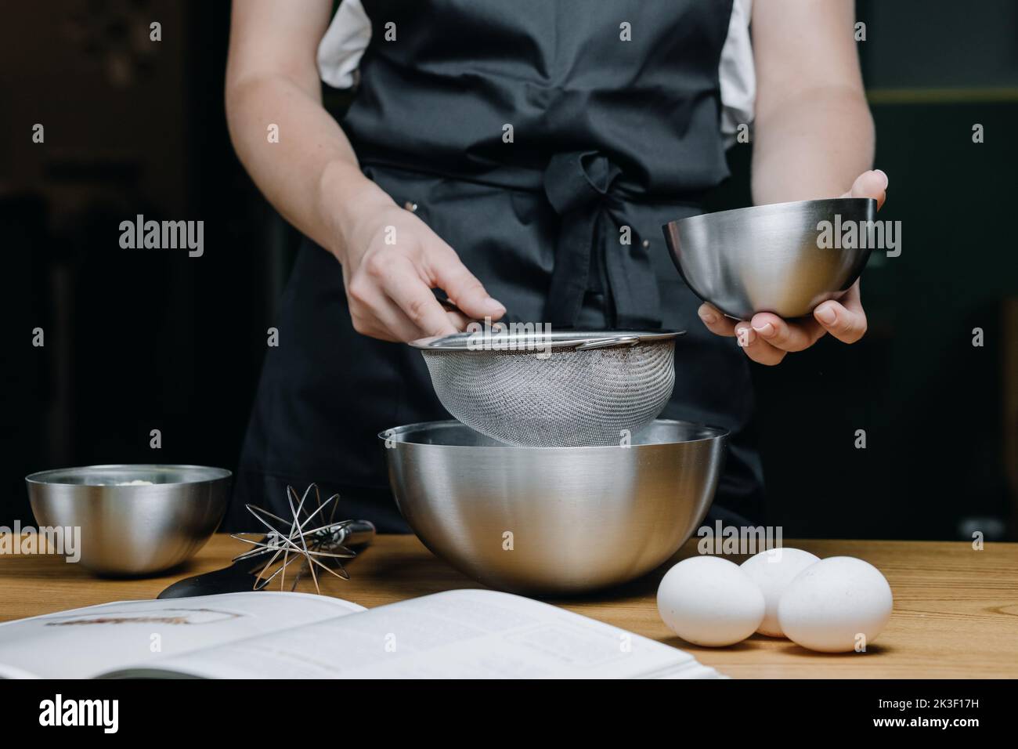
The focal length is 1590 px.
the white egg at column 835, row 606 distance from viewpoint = 0.80 meters
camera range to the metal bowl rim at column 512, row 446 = 0.93 meters
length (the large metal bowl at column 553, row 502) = 0.17 meters
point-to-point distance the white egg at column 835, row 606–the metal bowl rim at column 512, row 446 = 0.22 meters
